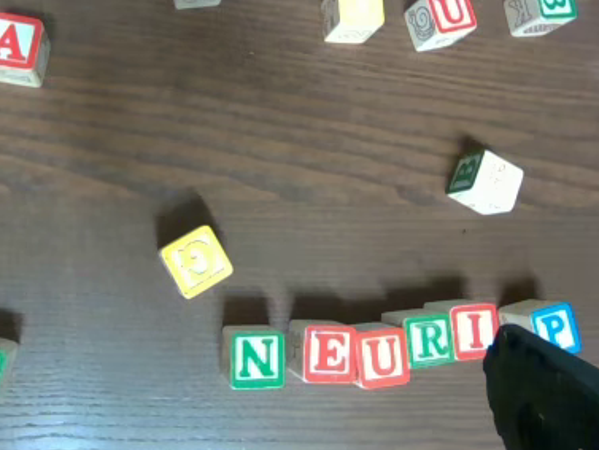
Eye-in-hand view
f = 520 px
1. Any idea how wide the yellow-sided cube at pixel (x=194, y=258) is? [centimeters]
3.0 cm
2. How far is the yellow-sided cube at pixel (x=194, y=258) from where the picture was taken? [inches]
10.9 in
